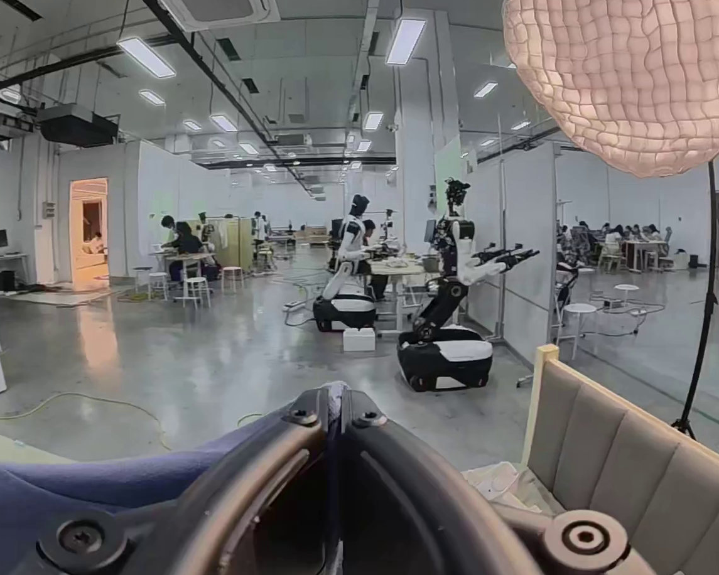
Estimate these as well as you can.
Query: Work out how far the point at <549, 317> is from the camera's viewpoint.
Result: 246 cm
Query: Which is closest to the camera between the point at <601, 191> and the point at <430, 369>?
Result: the point at <430, 369>
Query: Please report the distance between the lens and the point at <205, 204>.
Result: 672 cm
